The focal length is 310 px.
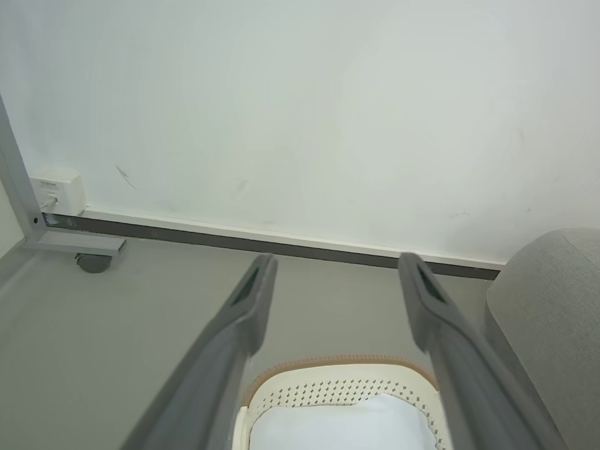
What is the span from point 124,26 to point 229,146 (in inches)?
10.95

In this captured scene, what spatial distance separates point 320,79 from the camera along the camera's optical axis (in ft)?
2.04

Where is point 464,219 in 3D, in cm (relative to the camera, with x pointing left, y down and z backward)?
(-44.3, -1.5, -78.2)

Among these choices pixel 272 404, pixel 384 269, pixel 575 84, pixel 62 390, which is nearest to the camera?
pixel 272 404

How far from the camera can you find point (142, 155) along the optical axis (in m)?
0.72

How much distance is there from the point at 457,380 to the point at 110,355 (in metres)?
0.66

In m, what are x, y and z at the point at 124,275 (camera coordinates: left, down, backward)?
(0.401, 0.116, -0.726)

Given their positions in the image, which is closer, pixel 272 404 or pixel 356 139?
pixel 272 404

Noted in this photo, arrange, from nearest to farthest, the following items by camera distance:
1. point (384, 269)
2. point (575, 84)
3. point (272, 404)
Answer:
point (272, 404) → point (575, 84) → point (384, 269)

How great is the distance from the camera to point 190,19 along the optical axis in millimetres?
579

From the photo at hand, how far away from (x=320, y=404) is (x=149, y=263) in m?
0.53

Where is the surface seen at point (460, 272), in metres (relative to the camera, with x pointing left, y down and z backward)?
(-0.486, 0.145, -0.873)

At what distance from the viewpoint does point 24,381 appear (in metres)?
0.51

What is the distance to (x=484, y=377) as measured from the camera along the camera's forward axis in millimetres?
58

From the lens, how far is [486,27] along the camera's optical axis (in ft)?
1.82

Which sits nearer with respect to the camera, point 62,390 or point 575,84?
point 62,390

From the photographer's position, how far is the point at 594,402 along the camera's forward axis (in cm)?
37.8

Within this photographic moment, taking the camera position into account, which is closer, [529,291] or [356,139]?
[529,291]

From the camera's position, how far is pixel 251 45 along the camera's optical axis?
597 mm

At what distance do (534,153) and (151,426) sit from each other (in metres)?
0.88

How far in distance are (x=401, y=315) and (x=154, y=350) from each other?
547 millimetres

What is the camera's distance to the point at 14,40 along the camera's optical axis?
23.83 inches

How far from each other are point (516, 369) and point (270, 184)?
2.135 feet
